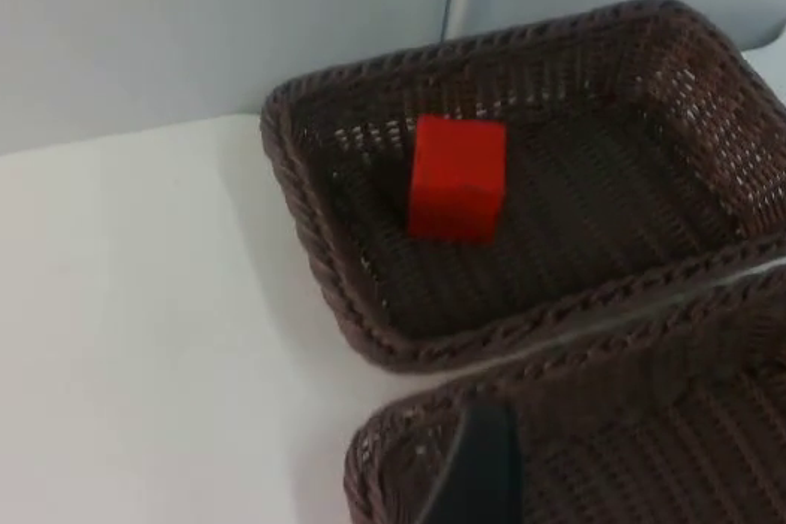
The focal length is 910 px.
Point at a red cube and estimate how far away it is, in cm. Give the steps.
Position in the image: (456, 194)
Opposite edges: (452, 239), (464, 121)
Span in the image = sqrt((464 - 452)**2 + (239 - 121)**2) = 119 px
Physical span ~ 6.6 cm
Depth = focal length * physical span / span in the image = 910 * 6.6 / 119 = 50.5 cm
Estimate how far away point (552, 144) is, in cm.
57.5
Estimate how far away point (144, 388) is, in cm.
47.2
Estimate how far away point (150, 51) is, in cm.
51.4
